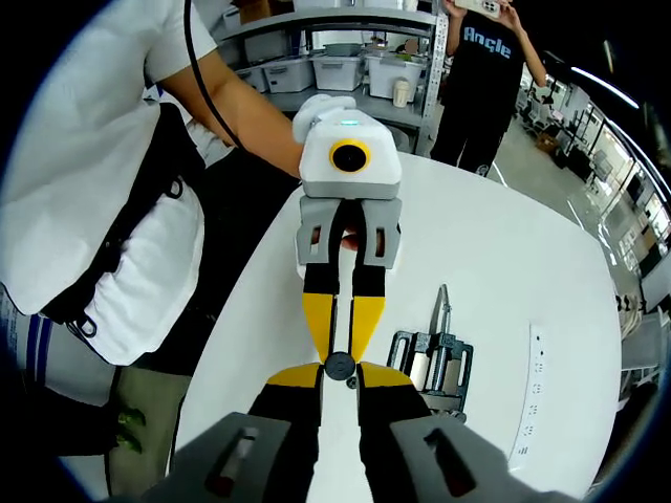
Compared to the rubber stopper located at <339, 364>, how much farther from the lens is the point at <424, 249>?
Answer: 0.280 meters
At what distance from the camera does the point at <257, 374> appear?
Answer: 0.285 meters
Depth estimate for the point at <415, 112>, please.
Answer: 0.878 meters
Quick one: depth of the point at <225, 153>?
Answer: 0.910 meters
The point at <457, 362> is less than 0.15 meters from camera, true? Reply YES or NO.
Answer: NO
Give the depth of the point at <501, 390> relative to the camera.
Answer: 0.246 meters
